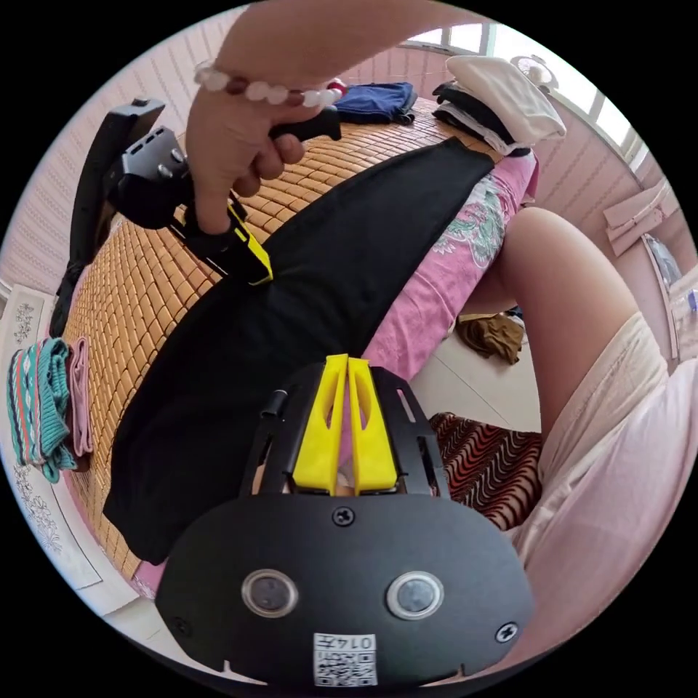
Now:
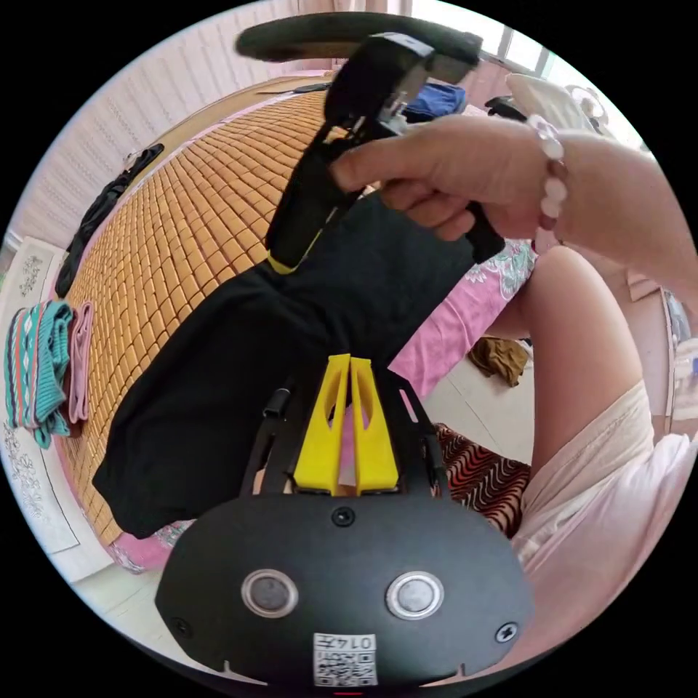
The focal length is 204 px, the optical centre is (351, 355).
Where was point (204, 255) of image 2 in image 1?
[184, 274]
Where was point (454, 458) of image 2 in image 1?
[462, 442]
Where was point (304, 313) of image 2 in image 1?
[279, 307]
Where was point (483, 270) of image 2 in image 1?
[450, 241]
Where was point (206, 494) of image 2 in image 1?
[207, 504]
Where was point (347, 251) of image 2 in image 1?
[314, 245]
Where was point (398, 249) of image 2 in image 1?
[361, 234]
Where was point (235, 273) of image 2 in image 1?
[213, 283]
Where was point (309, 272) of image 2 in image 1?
[280, 273]
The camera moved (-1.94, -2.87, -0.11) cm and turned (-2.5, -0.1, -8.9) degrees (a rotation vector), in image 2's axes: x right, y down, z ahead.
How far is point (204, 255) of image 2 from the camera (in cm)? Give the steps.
Match in image 1: (184, 274)
Lens distortion: too large to triangulate
Depth: about 24.0 cm
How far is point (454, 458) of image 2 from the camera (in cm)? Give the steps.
Match in image 1: (462, 442)
Lens distortion: too large to triangulate
Depth: about 42.0 cm
